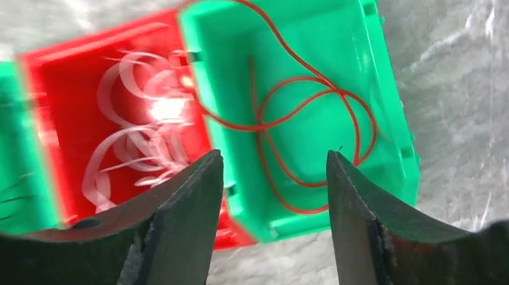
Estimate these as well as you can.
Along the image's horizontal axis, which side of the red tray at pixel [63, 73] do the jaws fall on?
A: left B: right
B
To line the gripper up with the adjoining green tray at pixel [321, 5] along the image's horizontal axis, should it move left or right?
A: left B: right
B
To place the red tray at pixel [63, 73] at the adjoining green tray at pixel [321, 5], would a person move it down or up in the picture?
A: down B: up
B
